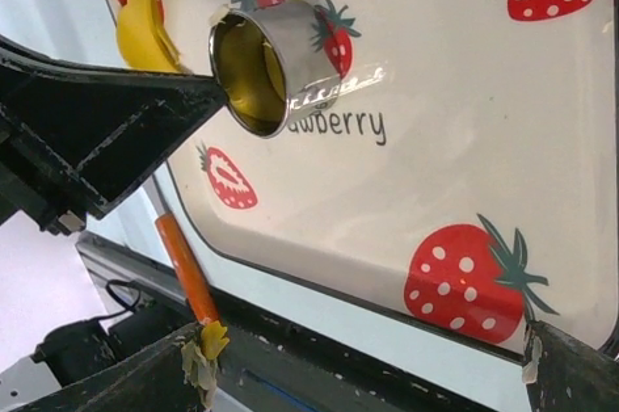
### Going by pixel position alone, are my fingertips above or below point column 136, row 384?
above

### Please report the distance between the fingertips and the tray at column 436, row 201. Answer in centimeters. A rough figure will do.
~13 cm

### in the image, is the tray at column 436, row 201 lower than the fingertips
no

